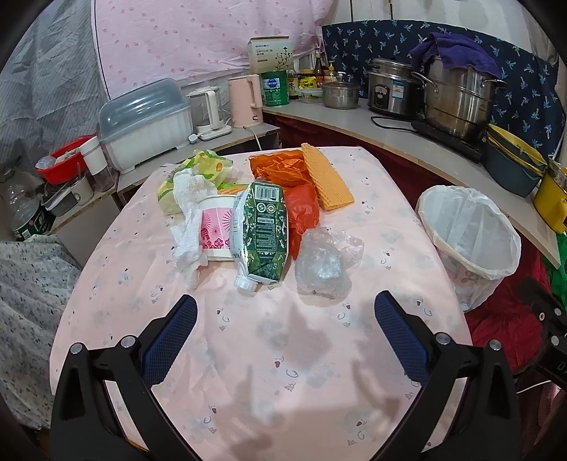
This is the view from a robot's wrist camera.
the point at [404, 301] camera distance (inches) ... 9.2
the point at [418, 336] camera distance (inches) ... 2.6
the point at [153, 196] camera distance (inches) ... 19.1
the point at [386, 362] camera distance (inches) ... 7.2
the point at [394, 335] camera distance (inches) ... 3.3
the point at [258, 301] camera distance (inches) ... 10.1
